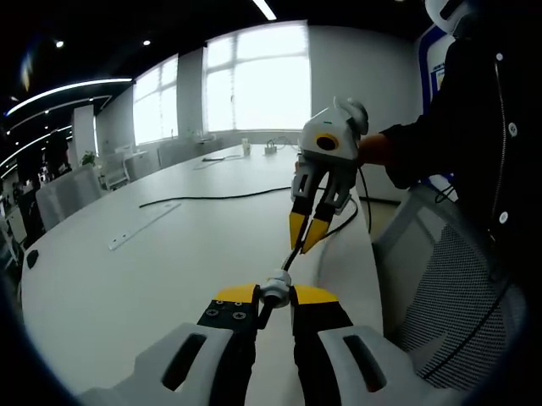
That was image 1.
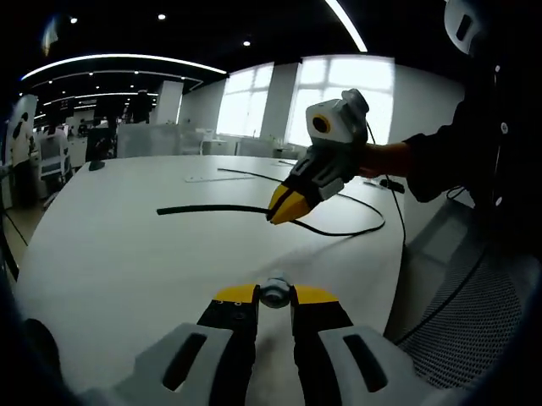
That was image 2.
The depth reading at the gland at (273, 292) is 0.4 ft.
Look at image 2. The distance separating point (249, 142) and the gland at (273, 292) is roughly 9.8 ft.
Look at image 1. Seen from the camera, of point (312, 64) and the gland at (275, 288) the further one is point (312, 64).
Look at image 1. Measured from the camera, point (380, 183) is 7.1 ft away.
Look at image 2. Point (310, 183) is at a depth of 0.7 ft.
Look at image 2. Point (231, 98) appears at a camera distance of 13.3 ft.
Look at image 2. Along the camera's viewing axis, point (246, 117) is 12.3 ft out.
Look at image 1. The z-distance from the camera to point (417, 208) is 0.9 ft.
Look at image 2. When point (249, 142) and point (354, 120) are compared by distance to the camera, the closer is point (354, 120).
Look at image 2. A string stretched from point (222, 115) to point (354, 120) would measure 16.7 ft.
